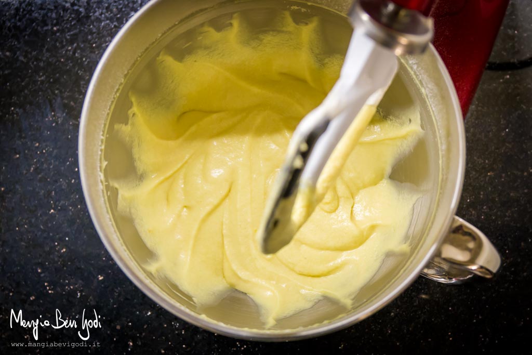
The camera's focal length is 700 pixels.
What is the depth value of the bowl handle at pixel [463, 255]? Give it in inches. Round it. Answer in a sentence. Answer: Seen from the camera, the bowl handle at pixel [463, 255] lies at a depth of 17 inches.
